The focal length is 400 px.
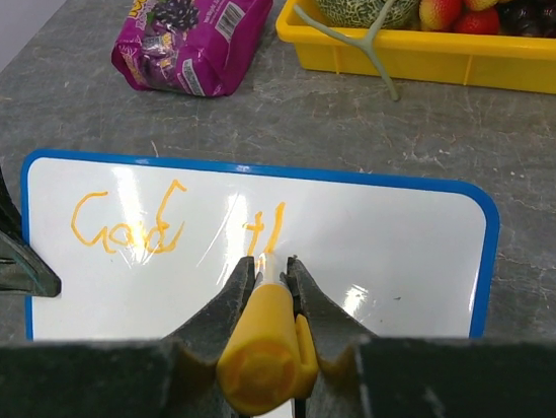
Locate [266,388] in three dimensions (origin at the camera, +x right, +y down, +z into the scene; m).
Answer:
(-0.002, 0.030, 0.066)

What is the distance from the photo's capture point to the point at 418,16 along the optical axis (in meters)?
0.398

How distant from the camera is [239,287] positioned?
0.112m

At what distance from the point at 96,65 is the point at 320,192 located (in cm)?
47.8

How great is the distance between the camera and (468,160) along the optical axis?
1.137 ft

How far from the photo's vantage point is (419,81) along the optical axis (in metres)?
0.398

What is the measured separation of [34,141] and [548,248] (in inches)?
22.54

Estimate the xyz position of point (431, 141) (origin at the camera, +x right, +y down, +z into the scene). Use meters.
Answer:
(0.141, -0.062, 0.364)

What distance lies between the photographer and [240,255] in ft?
0.747

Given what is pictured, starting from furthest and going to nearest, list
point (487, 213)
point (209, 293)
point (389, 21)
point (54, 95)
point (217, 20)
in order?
1. point (54, 95)
2. point (217, 20)
3. point (389, 21)
4. point (209, 293)
5. point (487, 213)

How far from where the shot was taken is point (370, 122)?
39.1 cm

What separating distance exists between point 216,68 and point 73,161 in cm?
21.0

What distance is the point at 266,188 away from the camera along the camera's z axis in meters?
0.219

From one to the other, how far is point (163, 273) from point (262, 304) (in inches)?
6.73

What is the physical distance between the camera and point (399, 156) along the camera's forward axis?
1.197 ft

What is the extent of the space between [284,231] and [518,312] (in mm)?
192

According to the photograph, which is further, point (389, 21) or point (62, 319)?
point (389, 21)

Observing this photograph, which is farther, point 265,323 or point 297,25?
point 297,25

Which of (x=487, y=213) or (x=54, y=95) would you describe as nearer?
(x=487, y=213)

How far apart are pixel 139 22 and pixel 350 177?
36.0 centimetres

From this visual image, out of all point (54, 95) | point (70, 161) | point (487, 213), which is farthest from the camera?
point (54, 95)

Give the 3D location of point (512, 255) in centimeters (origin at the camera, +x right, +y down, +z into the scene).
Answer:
(18.0, 3.5, 30.1)

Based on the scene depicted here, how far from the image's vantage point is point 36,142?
1.662 ft
